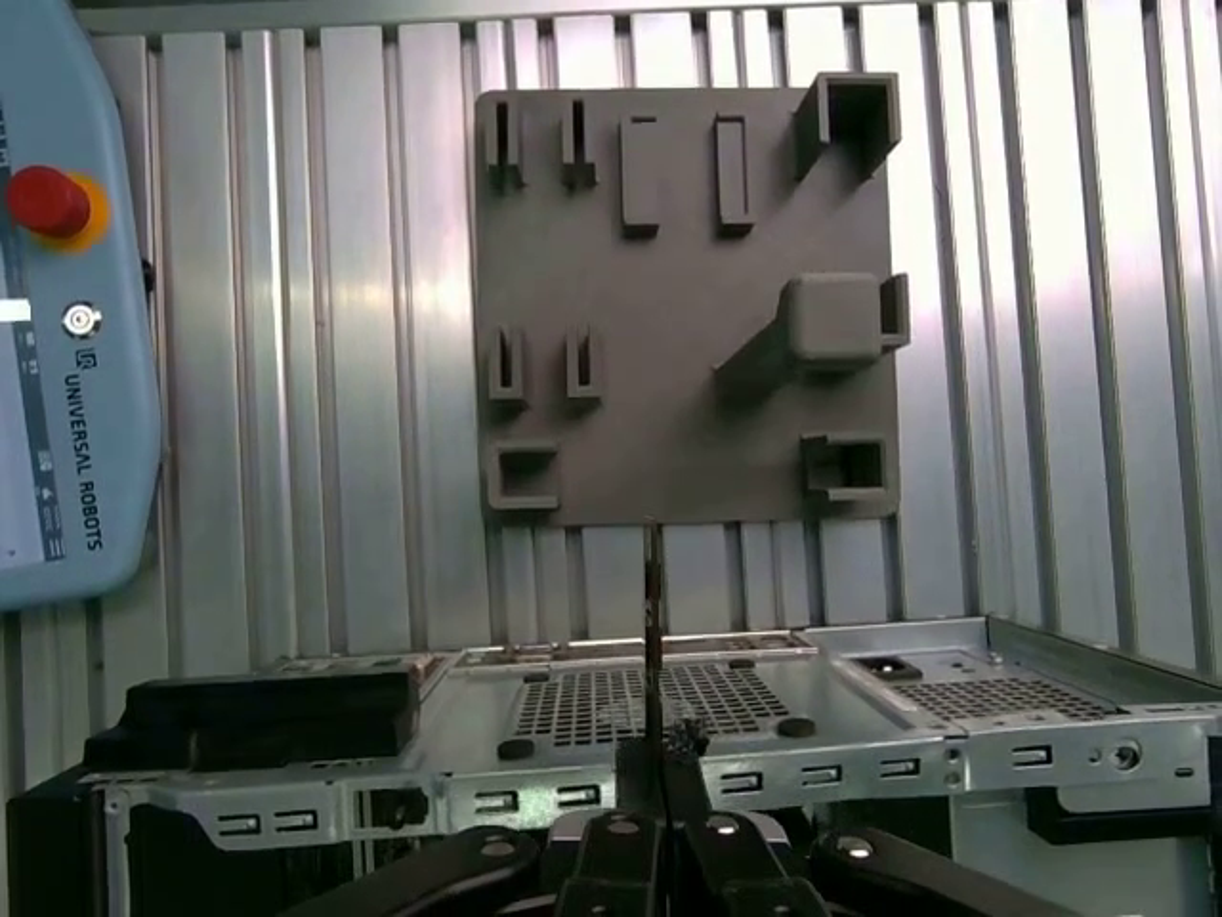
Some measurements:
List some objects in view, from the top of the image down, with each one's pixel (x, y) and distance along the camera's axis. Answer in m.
- black plastic part: [854, 113], 0.362 m
- black plastic part: [501, 127], 0.359 m
- black plastic part: [640, 140], 0.366 m
- black plastic part: [579, 167], 0.360 m
- black plastic part: [734, 195], 0.367 m
- black plastic part: [506, 360], 0.362 m
- black plastic part: [585, 375], 0.363 m
- black plastic part: [520, 476], 0.351 m
- black plastic part: [884, 667], 0.336 m
- black plastic part: [254, 723], 0.224 m
- black plastic part: [799, 726], 0.220 m
- metal computer chassis: [518, 738], 0.228 m
- black plastic part: [510, 749], 0.215 m
- black plastic part: [392, 809], 0.201 m
- black plastic part: [1049, 820], 0.212 m
- black plastic part: [54, 830], 0.197 m
- black plastic part: [478, 870], 0.101 m
- black plastic part: [867, 870], 0.102 m

